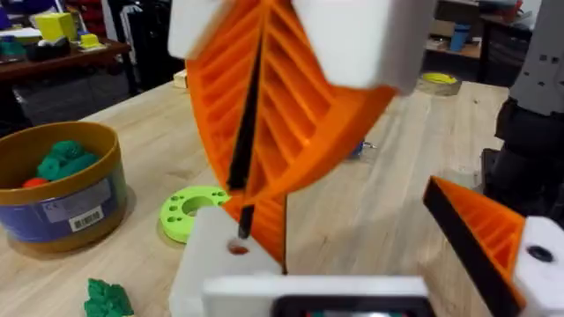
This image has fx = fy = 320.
Question: Out of the surface at (126, 33) and the surface at (332, 15), which is closer in?
Answer: the surface at (332, 15)

Question: How far away from the viewer does the surface at (284, 110) sit (cm)? No need to be exact.
Answer: 12 cm

Question: Guess how far the surface at (506, 43) is from the lens. Report lengths in cm. No need to be exact.
Answer: 132 cm

Question: What's the depth to the surface at (359, 71) (cm)? No need to be exact.
Answer: 9 cm

Question: Tell me the distance between the camera and the surface at (456, 200). Report lengths in cm. No need to be exact.
Answer: 16 cm

Question: Give the depth of the surface at (440, 257) relative to the camera. Report lengths in cm. No need to be exact.
Answer: 36 cm

Question: Give me the direct distance from the surface at (284, 110) to the surface at (359, 71). Report lengths in cm. No need to be exact.
Answer: 4 cm

